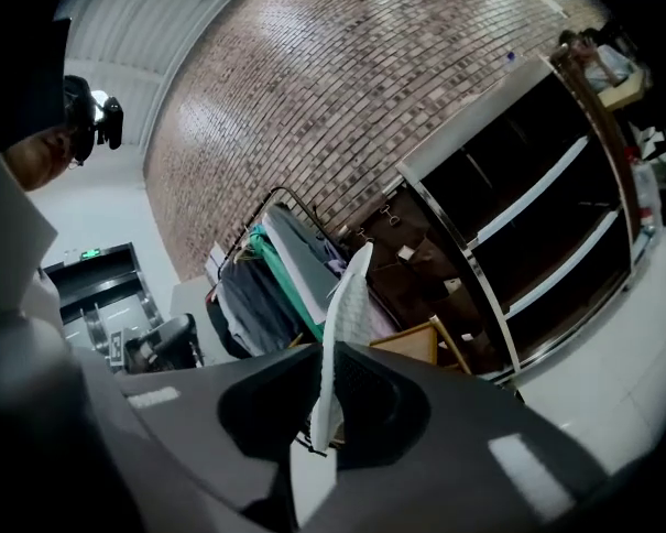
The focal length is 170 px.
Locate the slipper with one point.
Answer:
[345,305]

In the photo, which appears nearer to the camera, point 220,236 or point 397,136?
point 397,136

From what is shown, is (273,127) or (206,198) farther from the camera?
(206,198)

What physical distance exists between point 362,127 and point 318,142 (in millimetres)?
285

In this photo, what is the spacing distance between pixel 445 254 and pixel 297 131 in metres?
1.14

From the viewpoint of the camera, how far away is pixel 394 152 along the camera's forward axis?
30.25 inches

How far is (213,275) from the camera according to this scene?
1661 millimetres

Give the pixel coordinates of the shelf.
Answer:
(532,218)

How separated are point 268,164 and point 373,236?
103.2cm

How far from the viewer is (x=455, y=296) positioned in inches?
18.35

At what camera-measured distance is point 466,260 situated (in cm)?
41.3

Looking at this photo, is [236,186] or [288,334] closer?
[288,334]

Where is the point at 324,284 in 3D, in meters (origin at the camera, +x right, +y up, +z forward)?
(-0.033, -0.067, 0.612)

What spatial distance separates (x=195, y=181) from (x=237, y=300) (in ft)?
5.30

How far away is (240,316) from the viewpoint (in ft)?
2.82

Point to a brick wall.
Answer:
(345, 107)

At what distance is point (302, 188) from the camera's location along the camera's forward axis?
3.351 ft

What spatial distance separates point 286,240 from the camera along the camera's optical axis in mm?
640

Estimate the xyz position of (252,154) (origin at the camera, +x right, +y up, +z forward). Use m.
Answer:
(-0.630, 0.872, 1.079)

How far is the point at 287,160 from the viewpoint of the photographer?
1.00 meters
